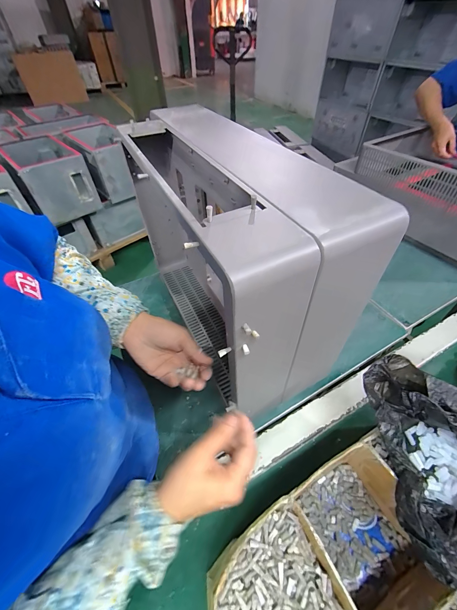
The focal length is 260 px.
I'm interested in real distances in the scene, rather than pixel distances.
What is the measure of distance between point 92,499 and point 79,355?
0.119 metres

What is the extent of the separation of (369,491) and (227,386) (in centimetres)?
27.2

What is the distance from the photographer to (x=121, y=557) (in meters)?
0.243

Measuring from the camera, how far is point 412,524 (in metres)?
0.270

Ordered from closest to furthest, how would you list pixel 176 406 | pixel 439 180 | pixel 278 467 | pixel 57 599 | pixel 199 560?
pixel 57 599, pixel 199 560, pixel 278 467, pixel 176 406, pixel 439 180

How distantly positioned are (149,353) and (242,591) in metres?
0.265

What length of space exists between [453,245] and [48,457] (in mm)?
915

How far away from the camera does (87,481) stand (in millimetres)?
219

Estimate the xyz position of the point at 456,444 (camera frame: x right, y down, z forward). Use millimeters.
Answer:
(296, 177, 339)

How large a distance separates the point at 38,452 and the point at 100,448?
5.3 cm

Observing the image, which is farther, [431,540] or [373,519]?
[373,519]

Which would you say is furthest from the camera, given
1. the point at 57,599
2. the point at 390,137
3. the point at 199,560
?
the point at 390,137

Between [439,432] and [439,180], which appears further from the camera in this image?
[439,180]

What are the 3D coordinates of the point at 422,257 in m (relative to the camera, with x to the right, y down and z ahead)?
(0.566, -0.144, 0.726)

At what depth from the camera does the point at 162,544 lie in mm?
252

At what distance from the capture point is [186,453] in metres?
0.284

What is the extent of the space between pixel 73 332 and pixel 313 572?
36.2cm

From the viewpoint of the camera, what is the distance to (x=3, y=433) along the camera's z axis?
0.175m

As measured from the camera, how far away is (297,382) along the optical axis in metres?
0.444

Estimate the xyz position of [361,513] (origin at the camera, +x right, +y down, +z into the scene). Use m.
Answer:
(0.191, 0.294, 0.385)

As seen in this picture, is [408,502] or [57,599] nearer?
[57,599]

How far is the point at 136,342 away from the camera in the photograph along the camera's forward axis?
0.328 m

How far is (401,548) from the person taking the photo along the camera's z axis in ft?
1.168
